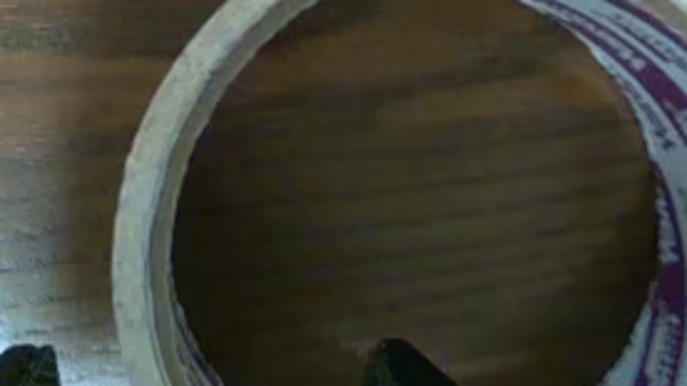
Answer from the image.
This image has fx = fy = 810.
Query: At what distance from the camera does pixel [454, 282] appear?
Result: approx. 0.129 meters
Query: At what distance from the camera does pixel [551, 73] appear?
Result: approx. 0.129 meters
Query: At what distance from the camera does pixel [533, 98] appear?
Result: approx. 0.128 meters
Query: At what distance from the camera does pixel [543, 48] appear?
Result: approx. 0.128 meters
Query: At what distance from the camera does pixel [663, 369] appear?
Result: approx. 0.127 meters
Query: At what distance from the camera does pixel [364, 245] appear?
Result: approx. 0.126 meters
